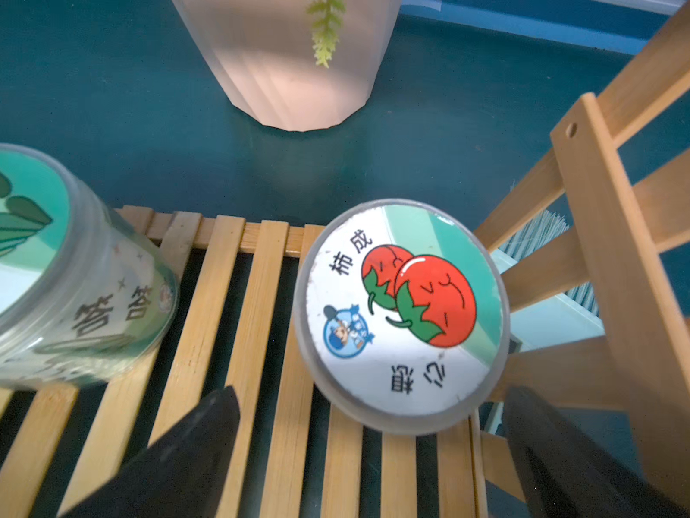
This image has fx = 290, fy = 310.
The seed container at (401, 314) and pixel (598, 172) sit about 3.2 inches from each other.
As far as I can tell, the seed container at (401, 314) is 4.3 inches from the camera.
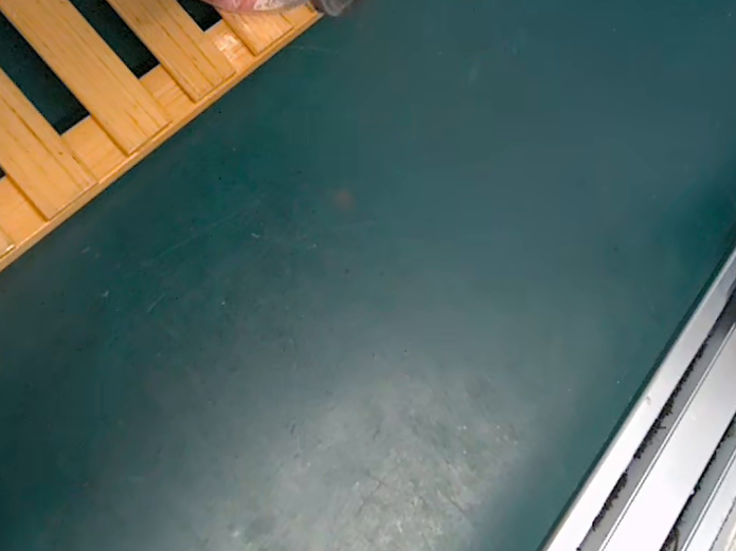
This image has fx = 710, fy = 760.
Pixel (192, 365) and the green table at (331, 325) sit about 2.0 inches from each other.
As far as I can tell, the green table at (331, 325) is 10.2 inches from the camera.
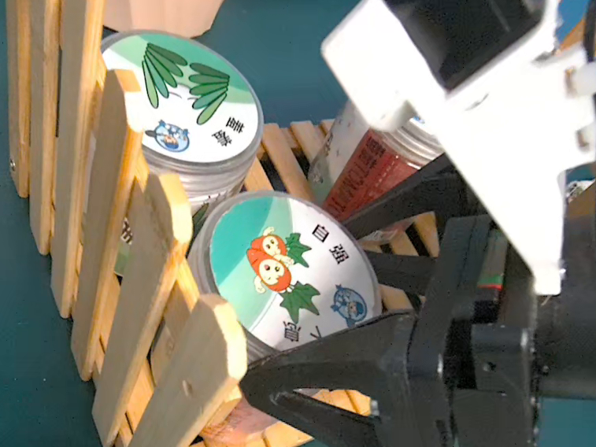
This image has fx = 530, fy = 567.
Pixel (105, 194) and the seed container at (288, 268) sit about 3.0 inches from each other.
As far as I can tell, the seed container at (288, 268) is 8.4 inches from the camera.
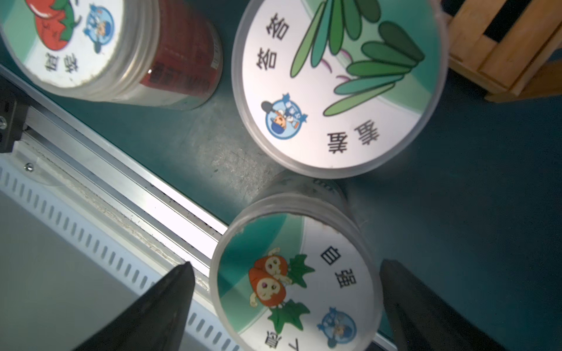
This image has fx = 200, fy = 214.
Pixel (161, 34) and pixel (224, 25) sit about 3.1 inches from each other.
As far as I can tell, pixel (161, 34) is 4.2 inches from the camera.
